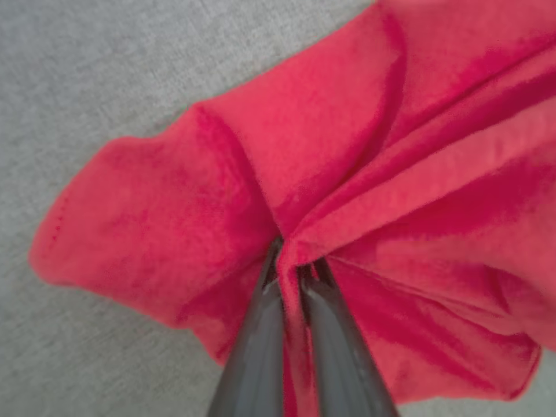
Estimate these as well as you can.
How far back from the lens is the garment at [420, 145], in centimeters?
About 9.3 centimeters.

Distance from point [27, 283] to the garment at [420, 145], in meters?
About 0.131 meters.

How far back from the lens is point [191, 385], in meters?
About 0.092 meters.

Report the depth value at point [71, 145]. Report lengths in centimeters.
About 8.7 centimeters.

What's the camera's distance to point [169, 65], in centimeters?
About 8.9 centimeters.

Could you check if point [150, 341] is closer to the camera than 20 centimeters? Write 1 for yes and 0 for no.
1

